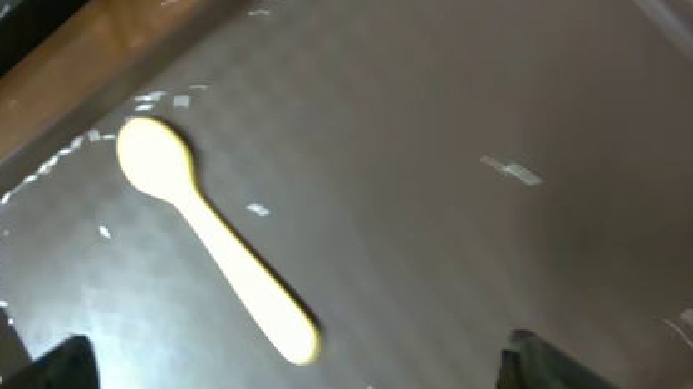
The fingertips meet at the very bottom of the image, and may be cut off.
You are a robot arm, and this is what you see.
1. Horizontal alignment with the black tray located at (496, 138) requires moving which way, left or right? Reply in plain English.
Easy: right.
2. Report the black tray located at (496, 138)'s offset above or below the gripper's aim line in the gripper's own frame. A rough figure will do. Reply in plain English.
It's 0.02 metres down in the gripper's frame.
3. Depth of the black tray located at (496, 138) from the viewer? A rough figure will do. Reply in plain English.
0.28 metres from the camera.
